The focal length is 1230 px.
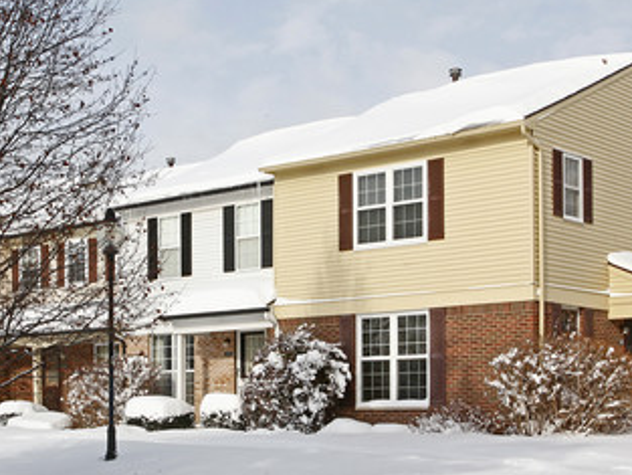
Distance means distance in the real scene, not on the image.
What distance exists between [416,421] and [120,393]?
7.50 metres

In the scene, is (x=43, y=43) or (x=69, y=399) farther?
(x=69, y=399)

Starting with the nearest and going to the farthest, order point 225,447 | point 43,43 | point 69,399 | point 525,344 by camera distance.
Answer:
point 43,43 < point 225,447 < point 525,344 < point 69,399

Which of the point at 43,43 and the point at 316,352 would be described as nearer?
the point at 43,43

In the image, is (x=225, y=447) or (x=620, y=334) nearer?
(x=225, y=447)

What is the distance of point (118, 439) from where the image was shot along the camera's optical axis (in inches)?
794

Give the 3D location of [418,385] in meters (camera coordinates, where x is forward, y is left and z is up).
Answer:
(22.81, -1.89, -2.71)

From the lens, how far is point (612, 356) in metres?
20.6

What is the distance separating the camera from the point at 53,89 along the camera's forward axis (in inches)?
548

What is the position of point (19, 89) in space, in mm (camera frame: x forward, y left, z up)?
(13803, 3375, 1678)

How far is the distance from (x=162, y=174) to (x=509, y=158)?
1282cm

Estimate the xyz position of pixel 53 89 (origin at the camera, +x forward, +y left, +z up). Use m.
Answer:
(13.91, 3.00, 1.69)

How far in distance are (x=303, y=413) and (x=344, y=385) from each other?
100cm

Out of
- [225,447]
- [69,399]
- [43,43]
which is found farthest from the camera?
[69,399]

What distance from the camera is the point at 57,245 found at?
14.0m

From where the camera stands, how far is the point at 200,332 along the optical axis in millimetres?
26730

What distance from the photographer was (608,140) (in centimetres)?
2424

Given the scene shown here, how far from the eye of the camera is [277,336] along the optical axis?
23.6 meters

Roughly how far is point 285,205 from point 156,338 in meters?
5.03

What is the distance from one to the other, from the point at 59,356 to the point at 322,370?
8.05 m

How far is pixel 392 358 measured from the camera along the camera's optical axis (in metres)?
23.2

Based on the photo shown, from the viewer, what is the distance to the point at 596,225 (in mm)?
23563

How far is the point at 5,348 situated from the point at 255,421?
30.4 feet
